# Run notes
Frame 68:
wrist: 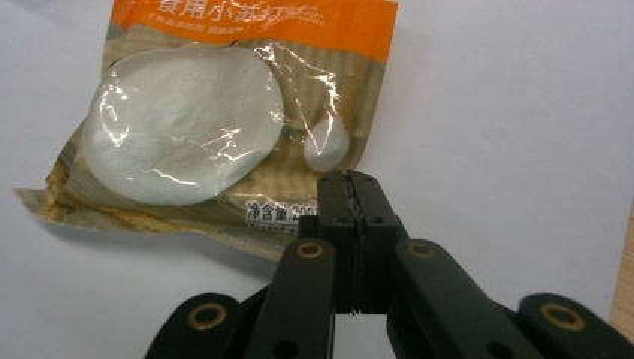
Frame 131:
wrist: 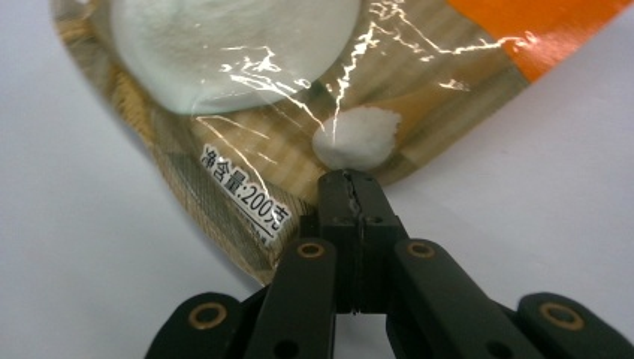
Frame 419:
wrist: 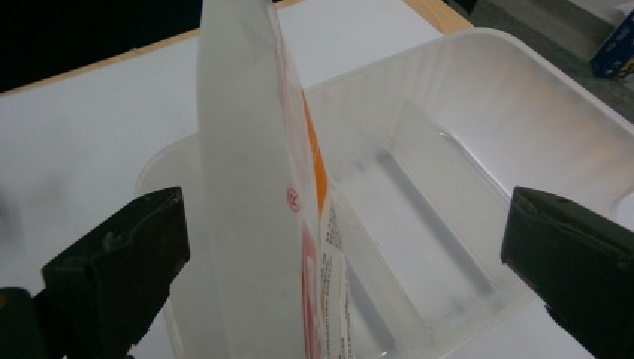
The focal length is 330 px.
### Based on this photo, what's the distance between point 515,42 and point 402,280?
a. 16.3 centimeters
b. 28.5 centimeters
a. 16.3 centimeters

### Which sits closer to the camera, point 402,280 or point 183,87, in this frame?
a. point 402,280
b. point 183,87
a. point 402,280

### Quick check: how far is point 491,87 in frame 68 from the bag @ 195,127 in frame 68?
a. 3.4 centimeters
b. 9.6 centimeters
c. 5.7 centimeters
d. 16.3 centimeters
d. 16.3 centimeters

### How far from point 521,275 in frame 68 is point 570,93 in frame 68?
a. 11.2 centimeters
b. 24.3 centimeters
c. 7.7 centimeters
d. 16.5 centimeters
a. 11.2 centimeters

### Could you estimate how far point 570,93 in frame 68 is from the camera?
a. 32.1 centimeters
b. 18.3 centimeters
b. 18.3 centimeters

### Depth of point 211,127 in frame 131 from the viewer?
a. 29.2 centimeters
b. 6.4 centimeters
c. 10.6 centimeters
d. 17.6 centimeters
c. 10.6 centimeters

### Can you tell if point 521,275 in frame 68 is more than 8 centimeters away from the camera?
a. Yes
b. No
a. Yes

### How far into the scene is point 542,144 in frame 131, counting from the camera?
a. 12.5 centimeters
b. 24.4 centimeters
a. 12.5 centimeters

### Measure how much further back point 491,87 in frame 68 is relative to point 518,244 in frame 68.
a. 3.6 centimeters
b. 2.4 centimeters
a. 3.6 centimeters

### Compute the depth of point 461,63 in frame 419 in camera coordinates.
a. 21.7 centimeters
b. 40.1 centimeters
a. 21.7 centimeters

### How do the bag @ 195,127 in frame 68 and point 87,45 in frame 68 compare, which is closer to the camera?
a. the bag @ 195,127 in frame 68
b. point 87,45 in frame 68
a. the bag @ 195,127 in frame 68

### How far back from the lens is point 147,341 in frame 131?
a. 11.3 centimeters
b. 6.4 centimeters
a. 11.3 centimeters

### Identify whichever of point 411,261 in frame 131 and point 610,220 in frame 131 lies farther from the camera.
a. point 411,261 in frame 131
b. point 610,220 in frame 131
b. point 610,220 in frame 131

